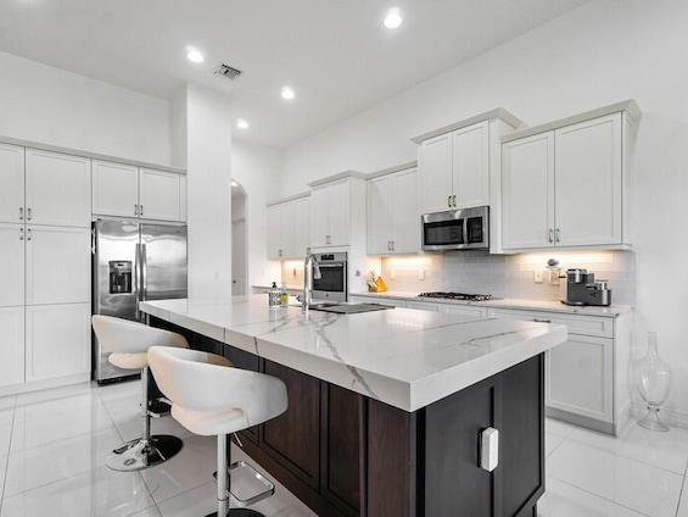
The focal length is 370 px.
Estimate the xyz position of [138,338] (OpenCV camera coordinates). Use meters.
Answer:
(-1.20, 0.46, 2.12)

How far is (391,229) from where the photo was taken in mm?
4525

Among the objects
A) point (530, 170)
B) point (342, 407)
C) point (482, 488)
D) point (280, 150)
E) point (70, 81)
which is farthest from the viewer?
point (280, 150)

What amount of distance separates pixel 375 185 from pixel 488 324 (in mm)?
3329

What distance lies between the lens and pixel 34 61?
3.97 m

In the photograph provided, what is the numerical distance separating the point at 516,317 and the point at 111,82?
17.0 ft

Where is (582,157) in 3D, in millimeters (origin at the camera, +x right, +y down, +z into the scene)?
(1888, -796, 2939)

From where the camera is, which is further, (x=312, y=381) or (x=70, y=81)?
(x=70, y=81)

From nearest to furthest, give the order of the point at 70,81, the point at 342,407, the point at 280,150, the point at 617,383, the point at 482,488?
1. the point at 482,488
2. the point at 342,407
3. the point at 617,383
4. the point at 70,81
5. the point at 280,150

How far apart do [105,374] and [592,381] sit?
436 cm

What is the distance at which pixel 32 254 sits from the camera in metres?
3.52

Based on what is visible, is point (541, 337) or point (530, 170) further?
point (530, 170)

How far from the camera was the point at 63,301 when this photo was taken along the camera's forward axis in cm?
366

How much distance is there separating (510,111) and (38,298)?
198 inches

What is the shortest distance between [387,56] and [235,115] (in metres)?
2.45

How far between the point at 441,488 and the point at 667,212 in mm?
2970

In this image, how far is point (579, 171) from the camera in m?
2.96

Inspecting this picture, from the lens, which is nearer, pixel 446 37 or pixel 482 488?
pixel 482 488

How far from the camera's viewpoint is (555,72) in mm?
3405

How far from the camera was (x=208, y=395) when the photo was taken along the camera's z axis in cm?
125

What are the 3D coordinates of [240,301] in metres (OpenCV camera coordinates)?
(-0.76, 0.32, 2.68)

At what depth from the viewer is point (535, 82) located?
354cm

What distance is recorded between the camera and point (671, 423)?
2.77m
